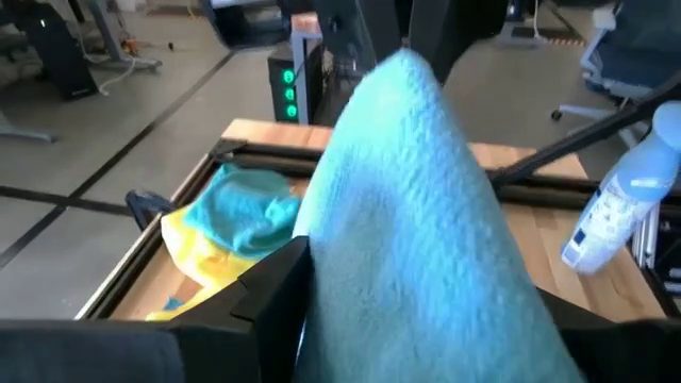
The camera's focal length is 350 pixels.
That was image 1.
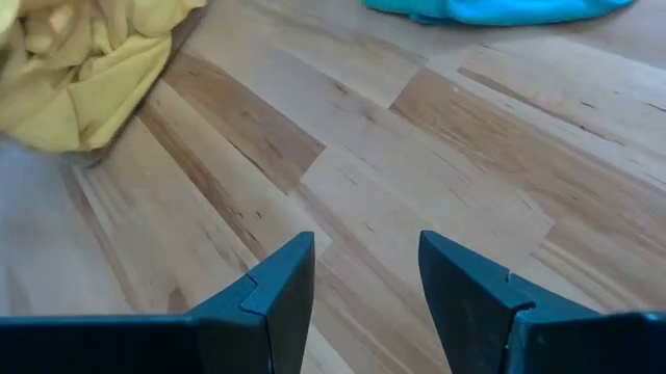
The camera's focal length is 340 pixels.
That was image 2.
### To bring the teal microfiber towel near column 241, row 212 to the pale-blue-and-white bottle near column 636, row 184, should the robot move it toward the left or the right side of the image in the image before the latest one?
right

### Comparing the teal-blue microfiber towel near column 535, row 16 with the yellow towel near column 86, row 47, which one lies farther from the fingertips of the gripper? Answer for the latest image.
yellow towel

